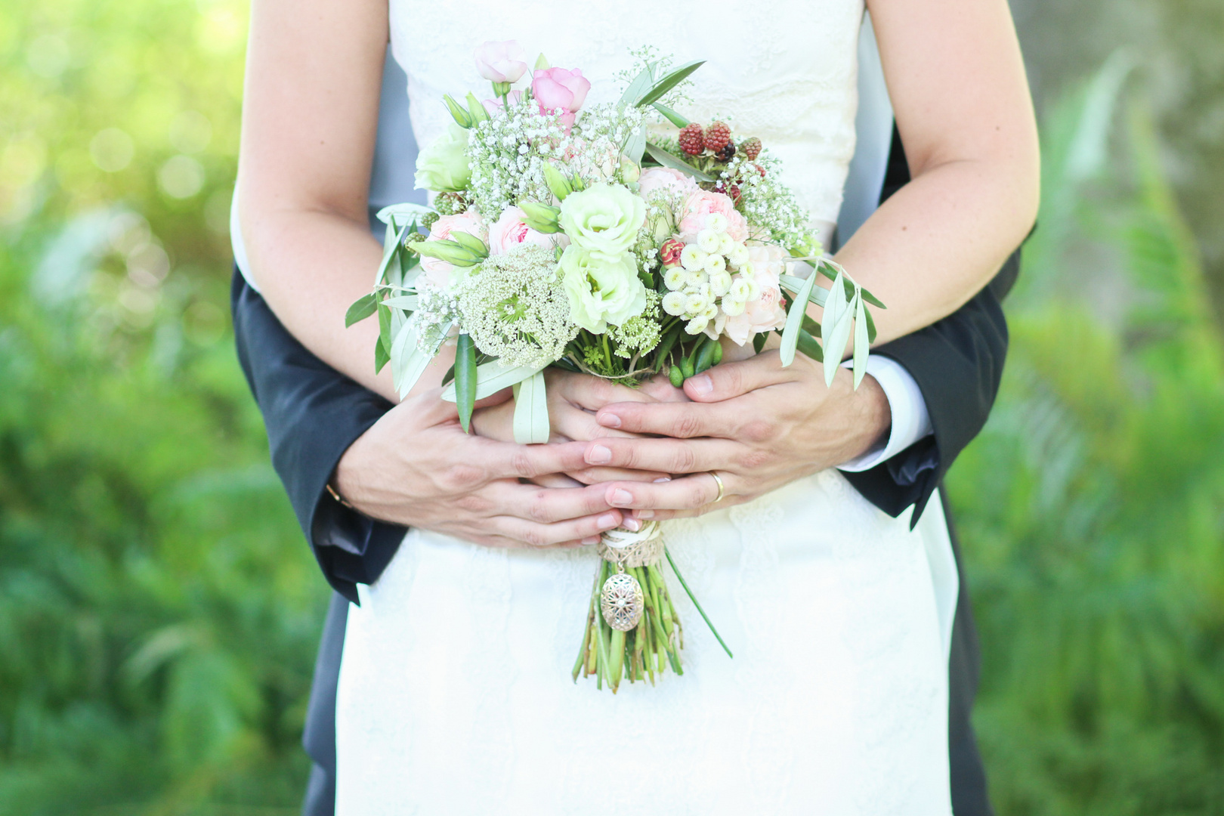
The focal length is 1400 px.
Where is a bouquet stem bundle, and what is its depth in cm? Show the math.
Position in the image: (635, 641)
Opposite edges: (601, 687), (659, 565)
Apparent size = sqrt((659 - 601)^2 + (687 - 565)^2) = 135 px
True size ≈ 8.6 cm
Distance from the camera = focal length * true size / apparent size = 1400 * 8.6 / 135 = 89.2 cm
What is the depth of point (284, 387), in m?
0.984
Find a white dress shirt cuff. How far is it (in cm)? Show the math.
Position in the image: (900, 409)
Opposite edges: (886, 459), (901, 365)
Apparent size = sqrt((901 - 886)^2 + (459 - 365)^2) = 95 px
True size ≈ 6.3 cm
Distance from the camera = focal length * true size / apparent size = 1400 * 6.3 / 95 = 92.8 cm
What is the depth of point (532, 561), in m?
0.927
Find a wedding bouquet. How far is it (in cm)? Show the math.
Position in the image: (601, 282)
Opposite edges: (542, 57), (679, 673)
Apparent size = sqrt((679 - 542)^2 + (673 - 57)^2) = 631 px
True size ≈ 36.2 cm
Distance from the camera = focal length * true size / apparent size = 1400 * 36.2 / 631 = 80.3 cm
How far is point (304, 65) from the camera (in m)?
0.966
